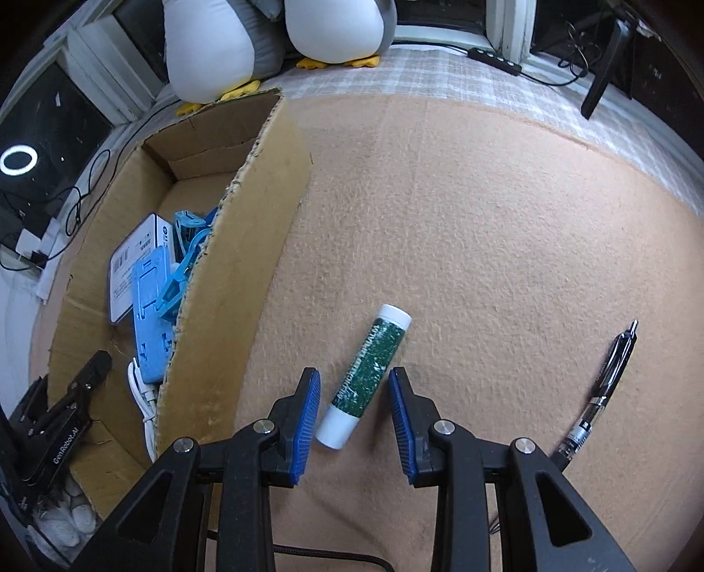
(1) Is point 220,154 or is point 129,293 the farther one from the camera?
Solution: Point 220,154
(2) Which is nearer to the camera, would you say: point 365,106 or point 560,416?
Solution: Point 560,416
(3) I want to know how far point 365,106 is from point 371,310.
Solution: ~182 mm
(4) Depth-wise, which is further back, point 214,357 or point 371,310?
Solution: Point 371,310
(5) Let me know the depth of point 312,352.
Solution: ~137 mm
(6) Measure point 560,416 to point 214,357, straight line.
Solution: ~171 mm
